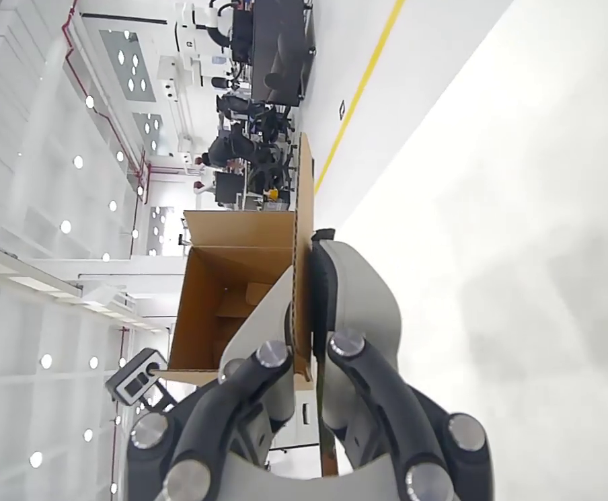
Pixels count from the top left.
| farther from viewpoint the surface at (516, 8) vs the surface at (243, 181) | The surface at (243, 181). |
| farther target (the surface at (360, 58), the surface at (3, 314)) | The surface at (3, 314). |
| the surface at (81, 461) depth value | 4.61 metres. |
| lens-to-surface at (598, 13) distance | 0.16 metres. |
| the surface at (44, 412) observed depth | 4.15 metres. |
| line length the surface at (44, 412) to the surface at (81, 461) | 1.09 metres. |
